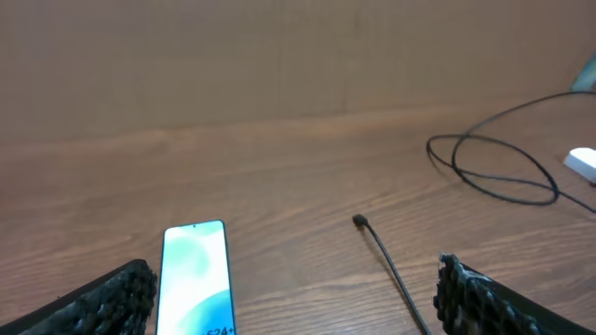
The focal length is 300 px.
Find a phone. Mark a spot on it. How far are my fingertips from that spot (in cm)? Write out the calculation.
Where the fingertips would meet: at (295, 274), depth ≈ 9.5 cm
Phone: at (196, 308), depth ≈ 30.7 cm
Ahead = object depth - fingertip depth = 30.7 - 9.5 = 21.2 cm
Right of the fingertips ≈ -10.4 cm
Down from the fingertips ≈ 11.0 cm
Straight-line distance = √(ahead² + right² + down²) = √(21.2² + (-10.4)² + 11.0²) = 26.0 cm
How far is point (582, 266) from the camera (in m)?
0.38
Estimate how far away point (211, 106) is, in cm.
58.2
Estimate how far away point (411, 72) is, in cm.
65.9
